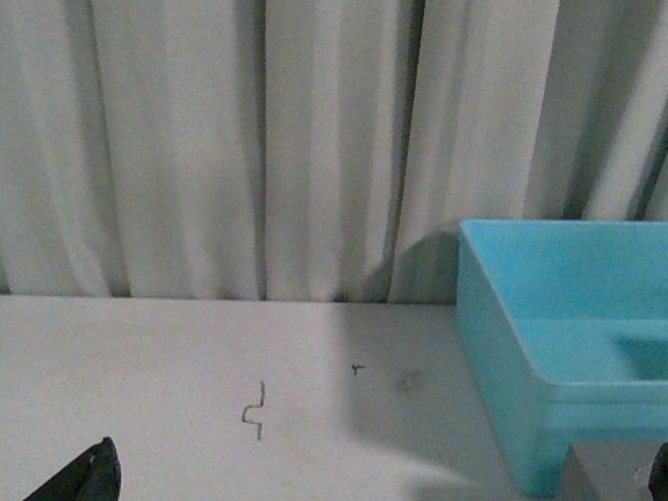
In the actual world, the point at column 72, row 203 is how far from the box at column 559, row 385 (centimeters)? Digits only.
44.1
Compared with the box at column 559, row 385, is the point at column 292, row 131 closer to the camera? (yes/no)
No.
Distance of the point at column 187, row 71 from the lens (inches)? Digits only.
20.8
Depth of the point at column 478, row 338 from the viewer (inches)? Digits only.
20.2
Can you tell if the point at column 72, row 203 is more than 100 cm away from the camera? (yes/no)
No.
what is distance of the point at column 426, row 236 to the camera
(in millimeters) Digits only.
601
